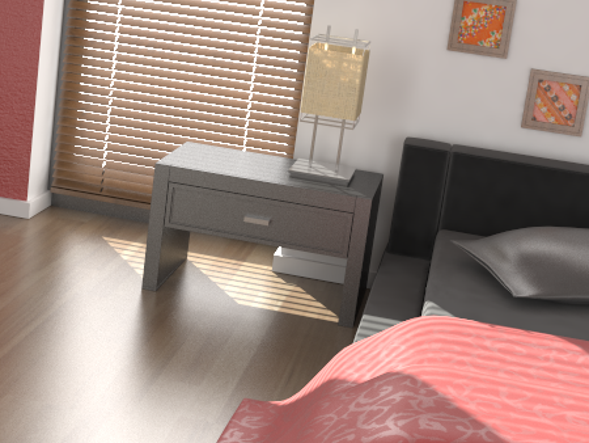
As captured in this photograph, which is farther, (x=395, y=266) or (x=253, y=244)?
(x=253, y=244)

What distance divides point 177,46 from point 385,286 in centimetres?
136

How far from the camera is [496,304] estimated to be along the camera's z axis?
3.13 m

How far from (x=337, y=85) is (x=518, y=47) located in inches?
25.7

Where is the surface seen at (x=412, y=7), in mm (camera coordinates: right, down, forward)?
(397, -719, 3871)

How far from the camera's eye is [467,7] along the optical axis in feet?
12.6

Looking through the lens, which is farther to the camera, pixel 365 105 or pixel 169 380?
pixel 365 105

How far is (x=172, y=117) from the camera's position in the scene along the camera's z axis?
441cm

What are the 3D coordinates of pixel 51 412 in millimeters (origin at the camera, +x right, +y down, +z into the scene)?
(-593, 463, 2853)

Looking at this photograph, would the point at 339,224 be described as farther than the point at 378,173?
No

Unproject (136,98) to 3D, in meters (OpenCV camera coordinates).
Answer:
(-0.60, -0.47, 4.39)

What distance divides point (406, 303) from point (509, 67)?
958mm

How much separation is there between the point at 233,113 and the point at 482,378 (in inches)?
82.9

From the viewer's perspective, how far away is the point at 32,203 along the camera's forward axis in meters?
4.38

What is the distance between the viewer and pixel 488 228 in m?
3.82

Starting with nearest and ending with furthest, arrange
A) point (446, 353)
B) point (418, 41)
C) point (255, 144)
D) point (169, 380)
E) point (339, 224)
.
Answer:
point (446, 353), point (169, 380), point (339, 224), point (418, 41), point (255, 144)

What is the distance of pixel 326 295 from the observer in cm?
398

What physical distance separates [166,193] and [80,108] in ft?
2.99

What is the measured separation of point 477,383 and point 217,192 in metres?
1.45

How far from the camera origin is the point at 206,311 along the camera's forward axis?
12.1 ft

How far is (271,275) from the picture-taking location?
4108 mm

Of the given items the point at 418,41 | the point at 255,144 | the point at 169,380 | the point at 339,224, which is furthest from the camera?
the point at 255,144

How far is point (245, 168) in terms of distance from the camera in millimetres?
3782
